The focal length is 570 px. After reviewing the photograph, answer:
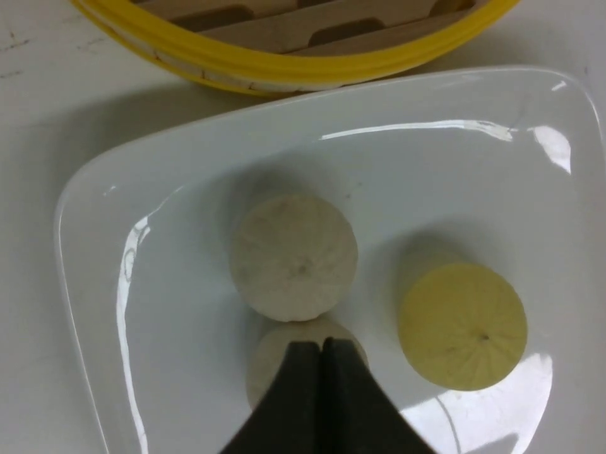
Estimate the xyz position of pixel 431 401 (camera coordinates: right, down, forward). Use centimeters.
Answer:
(6.1, 8.3, 27.2)

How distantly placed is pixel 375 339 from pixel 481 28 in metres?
0.14

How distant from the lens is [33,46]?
0.23m

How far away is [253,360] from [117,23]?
134 millimetres

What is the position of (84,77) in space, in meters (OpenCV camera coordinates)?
(-0.090, -0.062, 0.236)

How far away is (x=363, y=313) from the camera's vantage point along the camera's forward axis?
0.26 m

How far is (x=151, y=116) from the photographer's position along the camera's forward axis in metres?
0.24

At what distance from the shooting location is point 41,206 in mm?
239

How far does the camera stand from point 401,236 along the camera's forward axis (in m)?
0.26

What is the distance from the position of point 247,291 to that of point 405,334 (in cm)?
7.2

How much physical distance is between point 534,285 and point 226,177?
15.3 centimetres

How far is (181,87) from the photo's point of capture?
0.793ft

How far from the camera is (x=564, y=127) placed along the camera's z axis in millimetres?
258

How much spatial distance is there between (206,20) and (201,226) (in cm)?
8.3

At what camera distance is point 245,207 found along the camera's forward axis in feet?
0.80

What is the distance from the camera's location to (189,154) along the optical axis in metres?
0.23

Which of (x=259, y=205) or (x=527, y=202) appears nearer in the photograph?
(x=259, y=205)

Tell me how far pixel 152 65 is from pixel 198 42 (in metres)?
0.07

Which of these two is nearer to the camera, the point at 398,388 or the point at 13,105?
the point at 13,105

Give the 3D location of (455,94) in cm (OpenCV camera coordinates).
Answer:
(6.5, -5.7, 24.7)
